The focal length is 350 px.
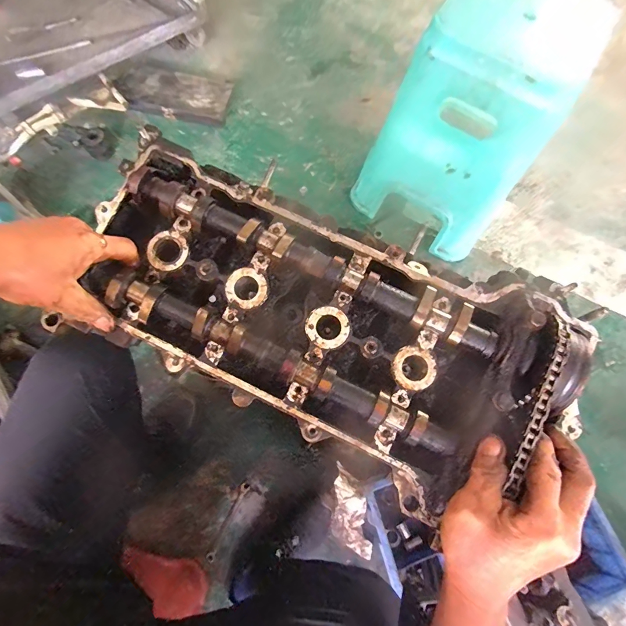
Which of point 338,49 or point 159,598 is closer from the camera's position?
point 159,598

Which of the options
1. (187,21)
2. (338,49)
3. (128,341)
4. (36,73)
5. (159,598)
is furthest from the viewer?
(338,49)

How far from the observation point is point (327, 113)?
3.732 feet

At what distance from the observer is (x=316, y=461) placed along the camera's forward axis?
782mm

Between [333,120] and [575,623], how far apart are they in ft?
4.189

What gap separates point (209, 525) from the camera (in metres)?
0.726

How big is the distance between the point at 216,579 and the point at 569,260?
1.184 meters

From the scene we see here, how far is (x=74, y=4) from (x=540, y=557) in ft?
5.135

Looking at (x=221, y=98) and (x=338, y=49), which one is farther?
(x=338, y=49)

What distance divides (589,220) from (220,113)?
1145 millimetres

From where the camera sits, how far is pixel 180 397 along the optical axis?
0.808 meters

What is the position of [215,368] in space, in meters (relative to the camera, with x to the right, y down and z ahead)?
(-0.092, 0.052, 0.331)

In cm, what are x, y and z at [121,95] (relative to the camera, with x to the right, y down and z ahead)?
(-54.1, -61.5, 101.2)

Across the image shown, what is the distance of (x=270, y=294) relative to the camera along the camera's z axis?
1.201ft

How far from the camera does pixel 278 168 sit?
3.435ft

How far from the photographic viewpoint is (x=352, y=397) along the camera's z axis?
31.3cm

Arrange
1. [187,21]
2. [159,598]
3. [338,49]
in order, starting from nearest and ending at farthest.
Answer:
[159,598]
[187,21]
[338,49]

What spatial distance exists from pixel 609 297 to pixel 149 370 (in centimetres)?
123.4

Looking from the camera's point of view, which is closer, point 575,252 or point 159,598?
point 159,598

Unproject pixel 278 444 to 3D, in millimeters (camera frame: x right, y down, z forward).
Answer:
(-78, 299, 799)

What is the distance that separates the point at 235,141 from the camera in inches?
42.59

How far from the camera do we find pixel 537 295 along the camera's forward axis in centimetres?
33.4

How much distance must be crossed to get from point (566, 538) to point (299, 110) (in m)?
1.230
